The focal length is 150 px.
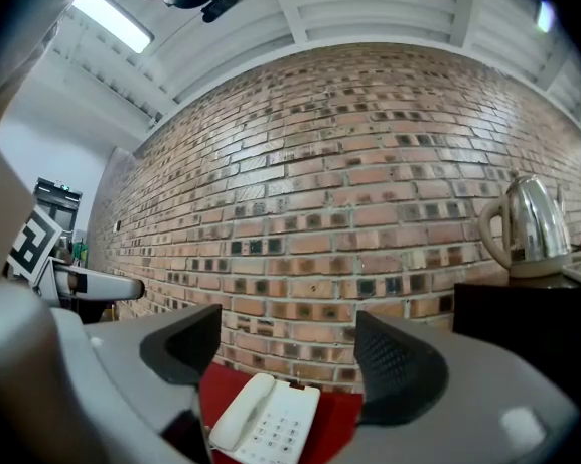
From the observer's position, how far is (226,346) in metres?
0.437

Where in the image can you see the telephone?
(266,424)

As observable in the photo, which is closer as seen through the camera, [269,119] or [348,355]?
[348,355]

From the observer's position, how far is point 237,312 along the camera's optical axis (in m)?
0.454

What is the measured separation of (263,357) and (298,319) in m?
0.185

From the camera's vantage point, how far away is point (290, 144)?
533 mm

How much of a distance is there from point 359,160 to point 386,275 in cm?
35.6

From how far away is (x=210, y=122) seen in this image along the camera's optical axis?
771mm

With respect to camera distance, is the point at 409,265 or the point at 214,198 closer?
the point at 409,265

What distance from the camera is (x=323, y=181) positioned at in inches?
18.19

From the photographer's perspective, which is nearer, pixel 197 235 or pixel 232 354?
pixel 232 354

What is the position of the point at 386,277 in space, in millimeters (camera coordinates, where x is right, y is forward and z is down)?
(253, 354, 119)

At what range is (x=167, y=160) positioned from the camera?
0.854 meters

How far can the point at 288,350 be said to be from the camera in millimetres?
380

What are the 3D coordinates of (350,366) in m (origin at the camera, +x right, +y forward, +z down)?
(0.168, 0.320, 0.373)

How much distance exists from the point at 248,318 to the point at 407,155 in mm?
742

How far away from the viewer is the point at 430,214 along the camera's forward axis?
1.137ft

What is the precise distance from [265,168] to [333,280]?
451mm
